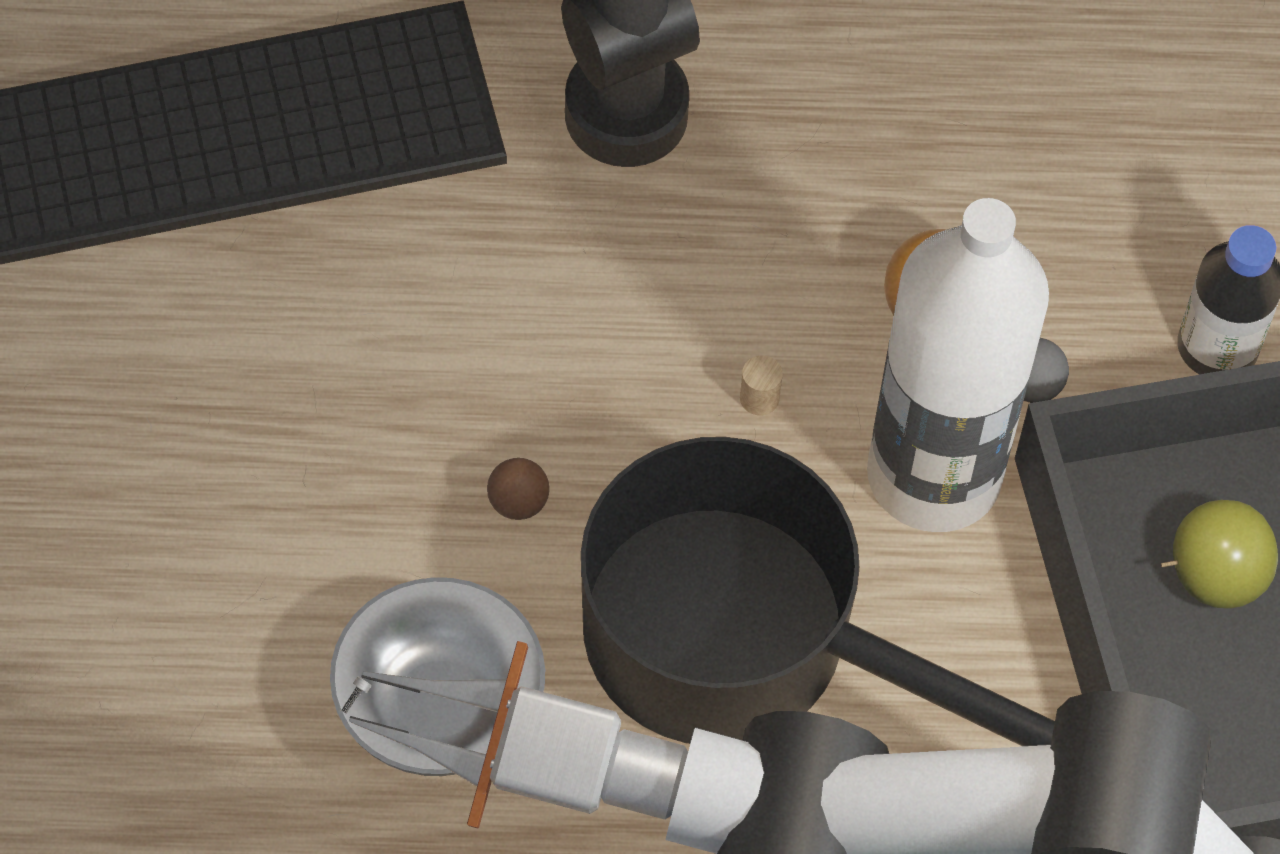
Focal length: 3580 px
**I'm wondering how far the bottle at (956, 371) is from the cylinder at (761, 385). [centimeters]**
They're about 22 centimetres apart.

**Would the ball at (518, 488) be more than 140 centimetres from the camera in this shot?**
yes

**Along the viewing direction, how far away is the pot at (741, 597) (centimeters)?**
Around 226 centimetres.

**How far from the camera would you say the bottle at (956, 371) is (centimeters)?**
Around 211 centimetres.

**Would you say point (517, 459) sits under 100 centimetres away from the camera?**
no

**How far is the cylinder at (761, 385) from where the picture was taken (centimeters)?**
Approximately 230 centimetres.

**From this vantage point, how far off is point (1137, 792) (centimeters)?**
I'd say 185 centimetres.

